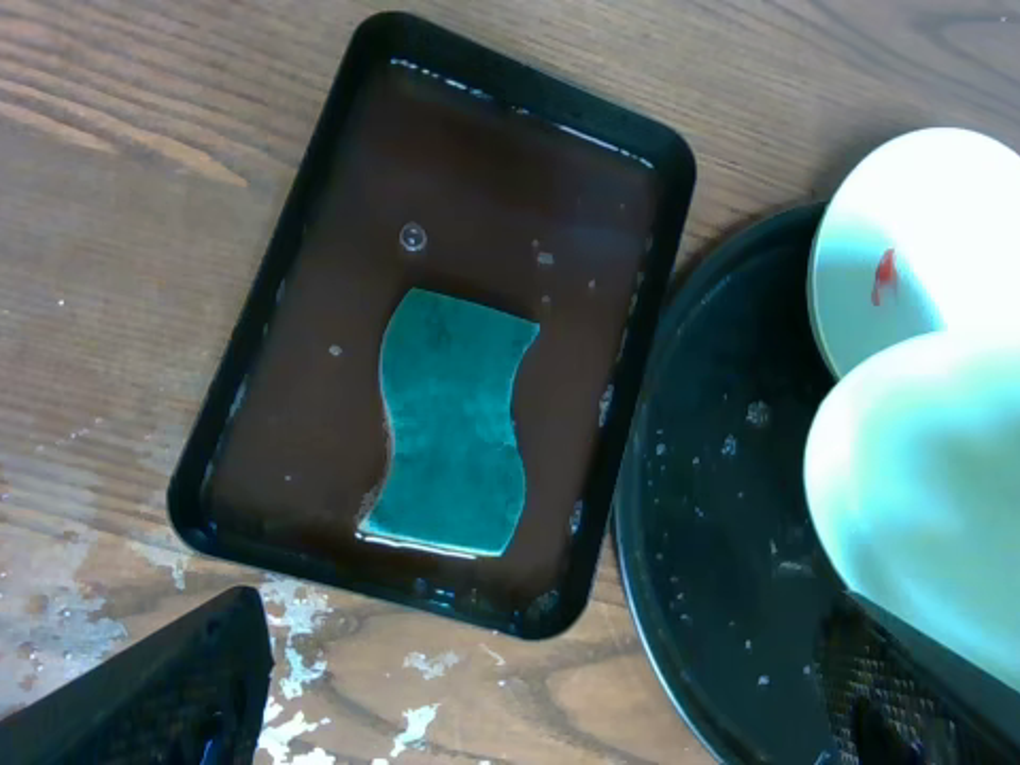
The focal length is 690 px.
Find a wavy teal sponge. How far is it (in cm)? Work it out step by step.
Pixel: (451, 426)
Endpoints: (438, 552), (467, 303)
Apparent size = √((467 − 438)² + (552 − 303)²) = 251 px
Physical size ≈ 11.8 cm
Depth = focal length × physical size / apparent size = 690 × 11.8 / 251 = 32.4 cm
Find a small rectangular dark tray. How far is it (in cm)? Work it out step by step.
Pixel: (474, 202)
Endpoints: (357, 591), (565, 83)
Apparent size = √((565 − 357)² + (591 − 83)²) = 549 px
Physical size ≈ 27.9 cm
Depth = focal length × physical size / apparent size = 690 × 27.9 / 549 = 35.1 cm
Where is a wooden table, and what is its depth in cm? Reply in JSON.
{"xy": [52, 253], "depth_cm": 31.5}
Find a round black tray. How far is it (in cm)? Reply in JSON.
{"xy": [710, 530], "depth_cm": 37.1}
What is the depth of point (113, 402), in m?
0.31
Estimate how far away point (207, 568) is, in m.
0.31
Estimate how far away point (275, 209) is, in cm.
34.5
